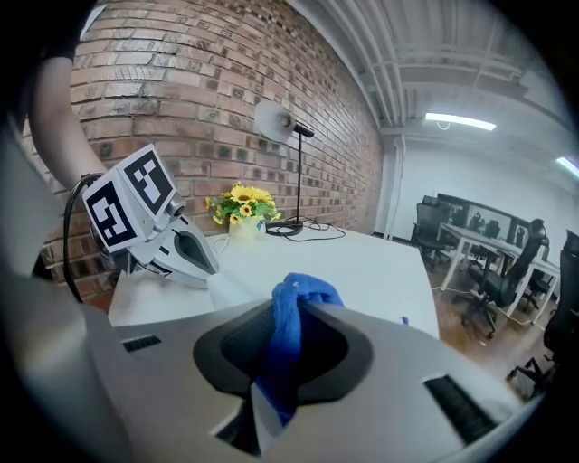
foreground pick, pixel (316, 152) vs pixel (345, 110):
Pixel (316, 152).
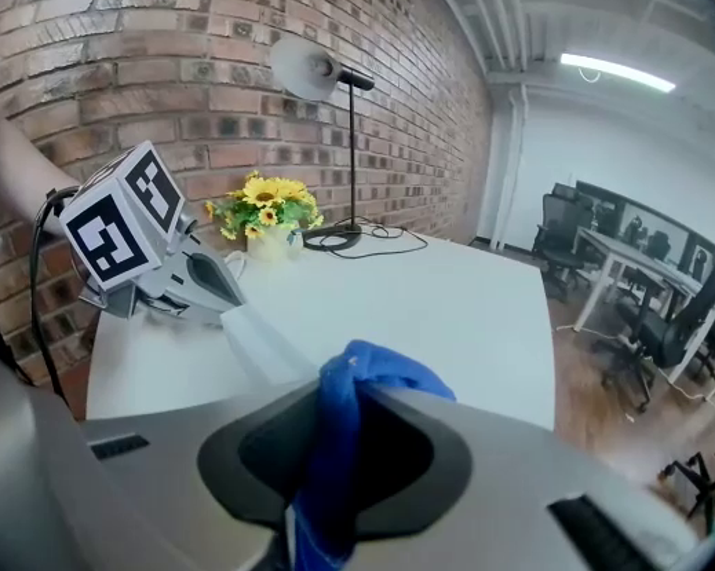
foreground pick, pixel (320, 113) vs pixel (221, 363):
Pixel (221, 363).
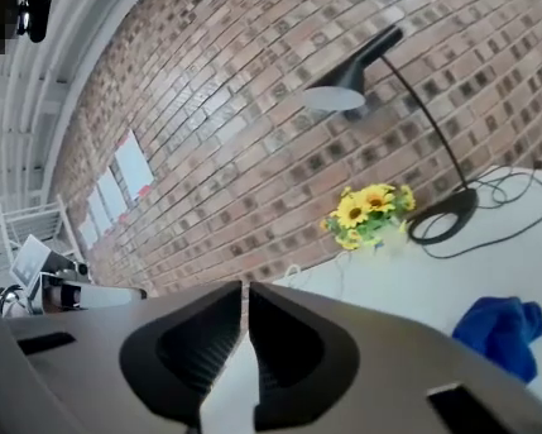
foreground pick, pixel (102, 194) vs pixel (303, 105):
Pixel (303, 105).
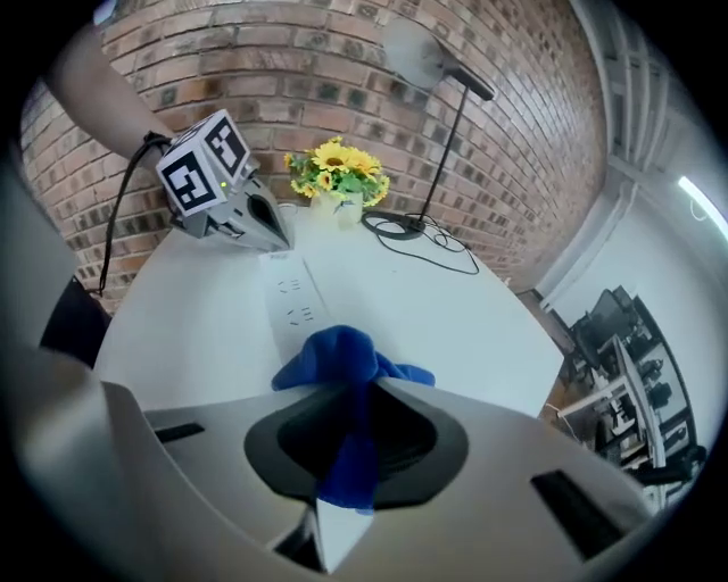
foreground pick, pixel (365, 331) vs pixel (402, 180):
Pixel (365, 331).
